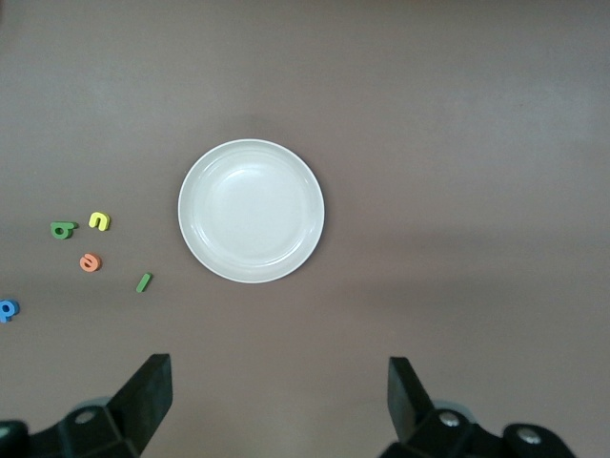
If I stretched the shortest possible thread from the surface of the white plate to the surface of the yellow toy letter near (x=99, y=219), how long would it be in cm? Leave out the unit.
10.5
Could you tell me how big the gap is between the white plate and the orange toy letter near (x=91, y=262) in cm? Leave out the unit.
13.3
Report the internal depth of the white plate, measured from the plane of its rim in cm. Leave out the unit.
2.1
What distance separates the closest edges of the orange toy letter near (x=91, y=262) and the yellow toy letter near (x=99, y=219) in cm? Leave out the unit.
3.7
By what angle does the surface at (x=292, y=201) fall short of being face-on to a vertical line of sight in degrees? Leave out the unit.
5
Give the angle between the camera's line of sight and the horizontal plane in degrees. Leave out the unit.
79
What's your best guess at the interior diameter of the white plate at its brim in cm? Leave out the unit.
18.7
